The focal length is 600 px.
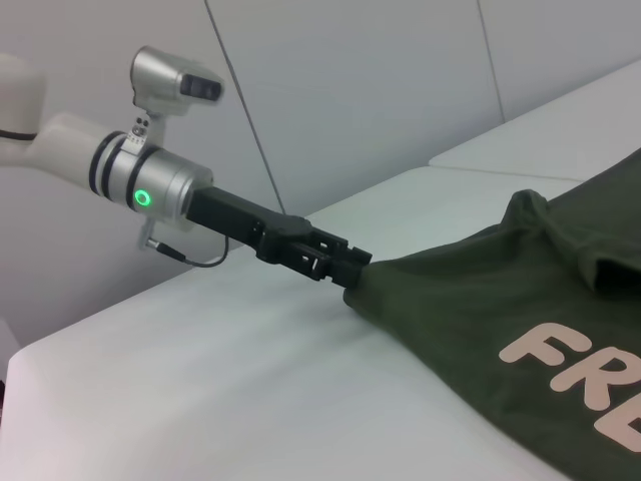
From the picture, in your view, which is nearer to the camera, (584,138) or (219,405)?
(219,405)

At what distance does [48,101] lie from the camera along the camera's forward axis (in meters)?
0.761

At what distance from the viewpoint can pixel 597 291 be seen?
0.426m

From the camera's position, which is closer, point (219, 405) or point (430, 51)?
point (219, 405)

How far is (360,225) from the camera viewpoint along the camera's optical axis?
739mm

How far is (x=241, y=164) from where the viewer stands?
86.6 centimetres

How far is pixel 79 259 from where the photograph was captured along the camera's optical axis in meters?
0.804

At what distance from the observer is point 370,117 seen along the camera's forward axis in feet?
3.003

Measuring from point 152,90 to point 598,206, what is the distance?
39.9 cm

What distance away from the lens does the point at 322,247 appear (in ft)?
1.699

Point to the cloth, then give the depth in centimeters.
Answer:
(480, 291), 47.7 centimeters

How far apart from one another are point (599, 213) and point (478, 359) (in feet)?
0.739

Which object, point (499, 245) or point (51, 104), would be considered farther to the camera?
point (51, 104)

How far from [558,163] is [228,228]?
41.9 cm

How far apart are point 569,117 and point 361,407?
64.3 cm

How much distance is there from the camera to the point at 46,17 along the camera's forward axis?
2.442 feet

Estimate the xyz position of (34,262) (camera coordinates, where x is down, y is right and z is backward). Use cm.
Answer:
(2.6, -37.4, -78.5)

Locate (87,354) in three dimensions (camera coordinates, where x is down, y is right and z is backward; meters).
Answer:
(0.119, -0.253, -0.647)
